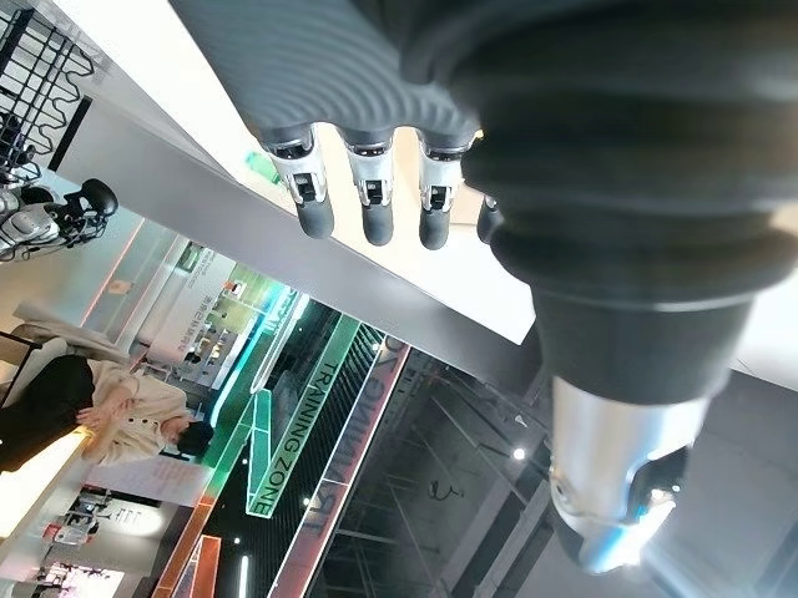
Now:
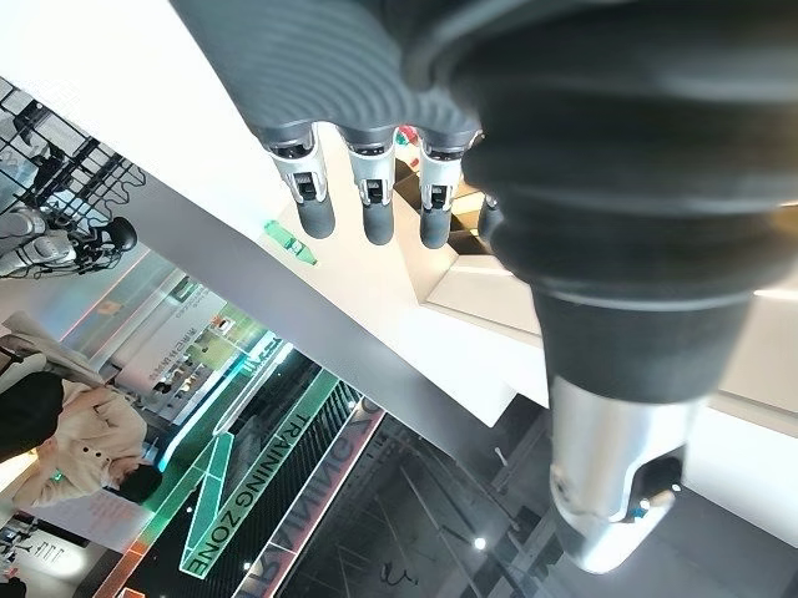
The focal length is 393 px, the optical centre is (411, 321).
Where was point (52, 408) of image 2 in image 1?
[84, 387]
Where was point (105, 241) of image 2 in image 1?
[85, 208]
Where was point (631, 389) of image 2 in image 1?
on the gripper
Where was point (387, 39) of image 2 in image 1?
on the gripper
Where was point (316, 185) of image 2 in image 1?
on the gripper
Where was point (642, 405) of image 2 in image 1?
on the gripper
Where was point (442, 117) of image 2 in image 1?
on the gripper
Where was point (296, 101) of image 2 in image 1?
on the gripper
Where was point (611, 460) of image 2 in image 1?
on the gripper
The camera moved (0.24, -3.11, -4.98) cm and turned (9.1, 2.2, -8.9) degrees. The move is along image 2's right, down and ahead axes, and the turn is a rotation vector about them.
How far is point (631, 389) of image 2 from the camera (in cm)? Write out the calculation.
Match in image 1: it moves with the camera, so can't triangulate
Depth ≈ 7.4 cm
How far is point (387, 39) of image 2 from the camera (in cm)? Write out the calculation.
Match in image 1: it moves with the camera, so can't triangulate
Depth ≈ 6.5 cm
